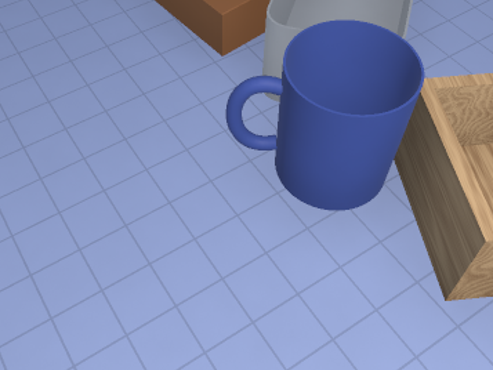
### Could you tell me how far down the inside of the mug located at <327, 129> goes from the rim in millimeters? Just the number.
87

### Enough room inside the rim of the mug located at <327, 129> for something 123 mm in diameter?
no

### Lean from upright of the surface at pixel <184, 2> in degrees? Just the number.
0

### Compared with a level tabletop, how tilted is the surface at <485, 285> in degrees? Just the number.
90

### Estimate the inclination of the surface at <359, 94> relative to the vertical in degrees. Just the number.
1

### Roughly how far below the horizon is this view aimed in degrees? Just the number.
55

